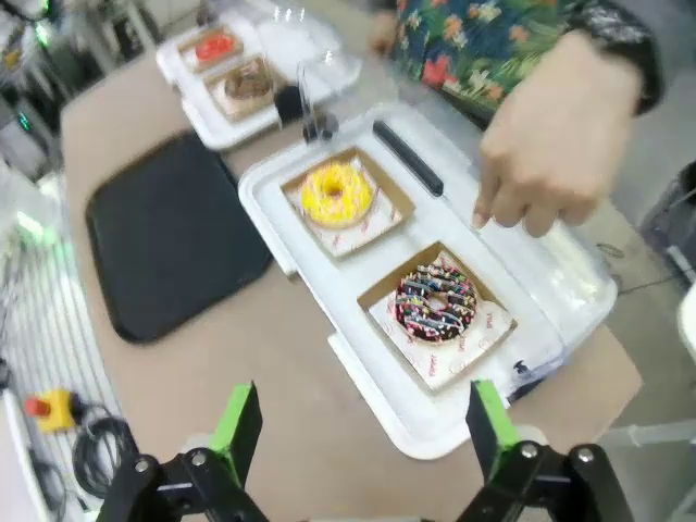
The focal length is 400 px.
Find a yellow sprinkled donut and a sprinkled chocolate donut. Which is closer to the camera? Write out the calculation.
Yellow sprinkled donut: pixel (337, 195), depth ≈ 49.3 cm
Sprinkled chocolate donut: pixel (433, 325), depth ≈ 39.1 cm
Compare the depths: 39.1 < 49.3
Closer to the camera: sprinkled chocolate donut
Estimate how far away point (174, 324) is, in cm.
48.9
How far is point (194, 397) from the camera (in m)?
0.450
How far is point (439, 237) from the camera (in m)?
0.460
